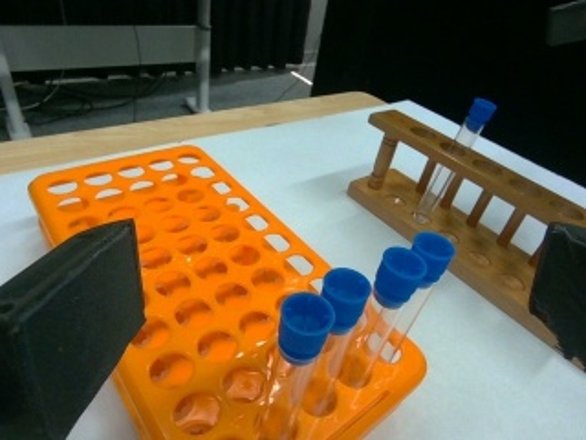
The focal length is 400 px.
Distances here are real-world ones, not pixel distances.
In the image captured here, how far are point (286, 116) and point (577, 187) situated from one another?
0.39 meters

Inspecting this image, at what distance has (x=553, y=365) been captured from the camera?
0.870ft

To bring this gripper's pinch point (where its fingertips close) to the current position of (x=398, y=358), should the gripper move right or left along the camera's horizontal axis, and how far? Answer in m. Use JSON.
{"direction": "right", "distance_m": 0.041}

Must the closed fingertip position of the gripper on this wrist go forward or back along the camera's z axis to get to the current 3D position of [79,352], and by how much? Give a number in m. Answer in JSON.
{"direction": "back", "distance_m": 0.045}

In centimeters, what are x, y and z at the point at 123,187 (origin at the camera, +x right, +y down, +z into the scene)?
(-11.3, -2.1, 26.7)

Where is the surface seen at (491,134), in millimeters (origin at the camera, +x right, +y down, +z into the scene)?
(557, -238, 1101)

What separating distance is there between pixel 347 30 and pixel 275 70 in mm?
1277

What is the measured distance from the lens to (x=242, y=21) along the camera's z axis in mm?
2275

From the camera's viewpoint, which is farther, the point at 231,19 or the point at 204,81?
the point at 231,19

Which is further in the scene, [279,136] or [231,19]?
[231,19]

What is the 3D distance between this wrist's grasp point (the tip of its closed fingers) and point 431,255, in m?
0.06

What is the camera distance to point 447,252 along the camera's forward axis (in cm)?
15.4

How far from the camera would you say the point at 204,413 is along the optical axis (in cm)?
16.2

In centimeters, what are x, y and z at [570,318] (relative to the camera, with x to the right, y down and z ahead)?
(5.3, 1.9, 7.5)

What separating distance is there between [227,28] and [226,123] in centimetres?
199.2

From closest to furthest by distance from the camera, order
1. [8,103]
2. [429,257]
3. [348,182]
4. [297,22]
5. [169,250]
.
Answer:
1. [429,257]
2. [169,250]
3. [348,182]
4. [8,103]
5. [297,22]

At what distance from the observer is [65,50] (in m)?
1.47

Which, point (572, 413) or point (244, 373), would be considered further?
point (572, 413)

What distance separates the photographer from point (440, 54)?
1.20 metres

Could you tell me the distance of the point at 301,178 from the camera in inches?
15.97

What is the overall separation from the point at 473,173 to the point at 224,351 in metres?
0.21

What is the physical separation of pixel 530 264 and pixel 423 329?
12.4 cm

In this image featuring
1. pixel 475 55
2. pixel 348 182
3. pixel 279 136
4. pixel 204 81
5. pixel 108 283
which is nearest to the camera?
pixel 108 283

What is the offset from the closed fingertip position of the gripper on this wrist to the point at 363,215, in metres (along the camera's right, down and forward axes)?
(0.055, -0.012, 0.259)

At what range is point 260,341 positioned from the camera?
190mm

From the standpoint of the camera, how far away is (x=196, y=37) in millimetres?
1695

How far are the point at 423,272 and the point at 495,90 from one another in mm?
1114
